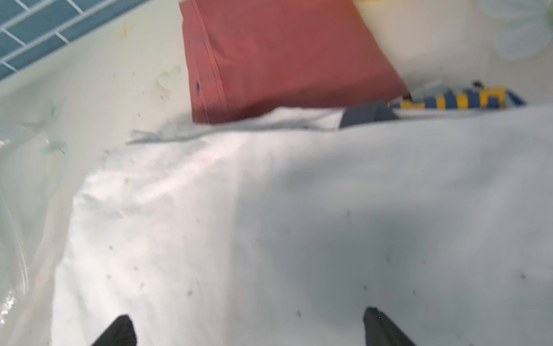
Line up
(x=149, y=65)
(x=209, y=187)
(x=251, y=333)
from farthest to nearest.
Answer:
(x=149, y=65)
(x=209, y=187)
(x=251, y=333)

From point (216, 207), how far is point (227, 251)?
2.5cm

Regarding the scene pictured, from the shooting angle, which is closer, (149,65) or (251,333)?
(251,333)

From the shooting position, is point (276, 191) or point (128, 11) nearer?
point (276, 191)

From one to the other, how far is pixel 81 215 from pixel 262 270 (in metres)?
0.129

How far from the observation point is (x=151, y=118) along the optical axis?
0.339 meters

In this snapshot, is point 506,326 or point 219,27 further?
point 219,27

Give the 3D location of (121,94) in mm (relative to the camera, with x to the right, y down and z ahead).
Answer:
(-208, -98, 368)

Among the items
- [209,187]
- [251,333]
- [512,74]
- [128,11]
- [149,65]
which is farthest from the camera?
[128,11]

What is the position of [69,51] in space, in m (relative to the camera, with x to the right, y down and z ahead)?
(-0.340, -0.185, 0.437)

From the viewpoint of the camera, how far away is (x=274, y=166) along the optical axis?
17.3 centimetres

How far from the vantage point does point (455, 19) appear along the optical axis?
0.275m

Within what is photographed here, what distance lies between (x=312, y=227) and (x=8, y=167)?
1.544 feet

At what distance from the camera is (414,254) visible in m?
0.148

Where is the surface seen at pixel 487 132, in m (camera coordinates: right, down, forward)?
(0.096, -0.018, 0.146)

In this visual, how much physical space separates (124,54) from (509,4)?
43.4 cm

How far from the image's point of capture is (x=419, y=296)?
14.2 centimetres

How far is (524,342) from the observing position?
0.127 m

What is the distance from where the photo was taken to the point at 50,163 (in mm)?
366

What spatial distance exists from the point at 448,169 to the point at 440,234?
0.096 feet

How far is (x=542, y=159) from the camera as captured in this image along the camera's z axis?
0.138 metres

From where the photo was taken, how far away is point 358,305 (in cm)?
14.7
